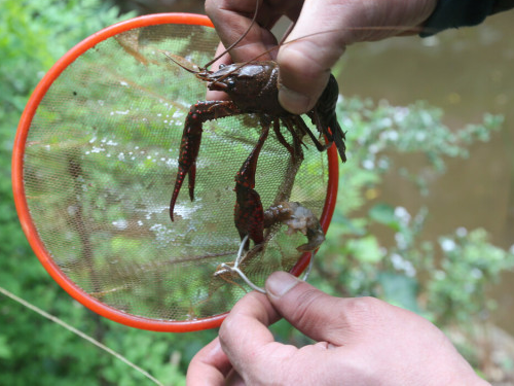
Query: What depth does the camera see the fishing net at (millimeters)?
Result: 351 mm.
Query: How far back from the lens is the crayfish (millimeters)?
Result: 313 mm.
Query: How far does the orange net rim lie from the point of view of this shot (millimeters)?
Result: 324 mm.
Query: Camera distance of pixel (122, 127) (millimeters)?
Result: 347 mm.
Query: What depth does the camera see pixel (267, 18) at (millimeters)?
Result: 338 mm.
